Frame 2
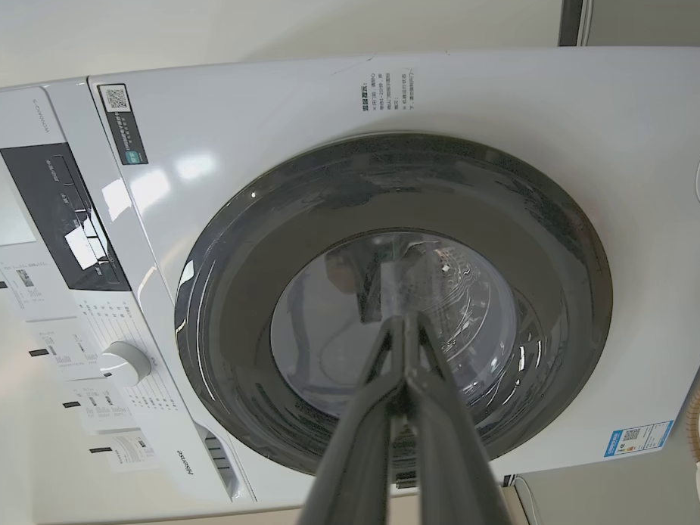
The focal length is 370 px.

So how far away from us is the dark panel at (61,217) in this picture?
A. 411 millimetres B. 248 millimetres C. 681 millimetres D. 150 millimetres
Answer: A
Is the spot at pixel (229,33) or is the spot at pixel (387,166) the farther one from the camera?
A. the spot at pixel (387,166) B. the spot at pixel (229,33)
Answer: B
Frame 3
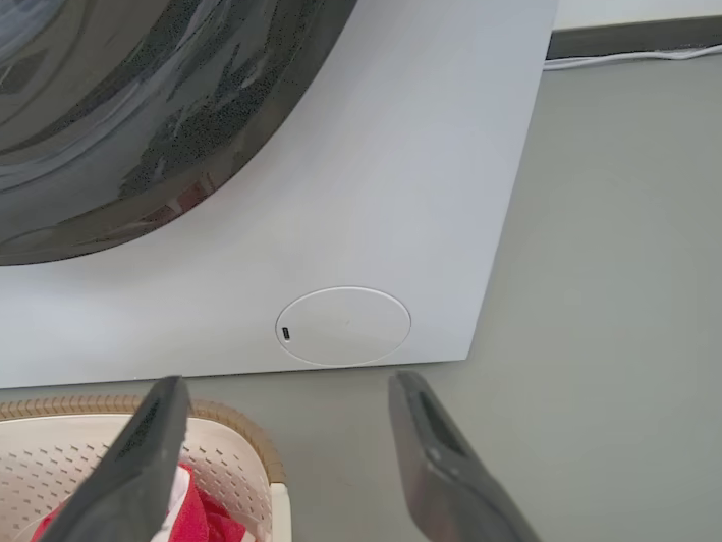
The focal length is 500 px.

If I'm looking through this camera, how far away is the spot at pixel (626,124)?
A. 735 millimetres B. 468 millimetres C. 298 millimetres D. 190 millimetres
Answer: A
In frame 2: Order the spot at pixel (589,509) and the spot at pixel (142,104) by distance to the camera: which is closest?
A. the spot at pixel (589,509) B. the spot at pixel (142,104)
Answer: B
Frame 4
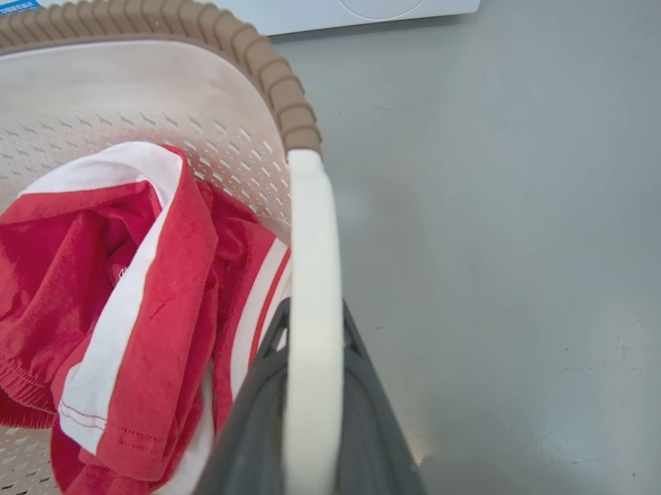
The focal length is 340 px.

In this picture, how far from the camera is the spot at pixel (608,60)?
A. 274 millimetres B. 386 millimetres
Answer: B
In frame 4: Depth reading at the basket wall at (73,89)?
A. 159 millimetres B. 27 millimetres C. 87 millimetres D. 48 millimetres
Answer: A
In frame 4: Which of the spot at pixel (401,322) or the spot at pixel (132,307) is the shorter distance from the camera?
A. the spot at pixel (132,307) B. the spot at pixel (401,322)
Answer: A
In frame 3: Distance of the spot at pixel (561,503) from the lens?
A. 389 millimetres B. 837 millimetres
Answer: A
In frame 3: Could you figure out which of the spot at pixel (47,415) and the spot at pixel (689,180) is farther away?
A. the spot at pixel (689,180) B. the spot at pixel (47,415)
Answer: A
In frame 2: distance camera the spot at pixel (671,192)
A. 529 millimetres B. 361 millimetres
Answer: B
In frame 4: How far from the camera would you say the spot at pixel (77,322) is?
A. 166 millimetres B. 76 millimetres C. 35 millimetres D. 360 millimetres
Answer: A
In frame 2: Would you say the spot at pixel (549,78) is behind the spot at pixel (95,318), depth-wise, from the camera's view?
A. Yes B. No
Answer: B
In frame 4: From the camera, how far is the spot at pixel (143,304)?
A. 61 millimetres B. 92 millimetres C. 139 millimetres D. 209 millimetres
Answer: C
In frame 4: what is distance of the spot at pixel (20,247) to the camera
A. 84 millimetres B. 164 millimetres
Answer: B
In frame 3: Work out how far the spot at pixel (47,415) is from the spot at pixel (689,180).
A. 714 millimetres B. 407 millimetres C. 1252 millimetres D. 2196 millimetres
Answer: A
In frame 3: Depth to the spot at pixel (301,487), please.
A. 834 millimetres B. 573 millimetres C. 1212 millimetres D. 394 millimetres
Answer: D
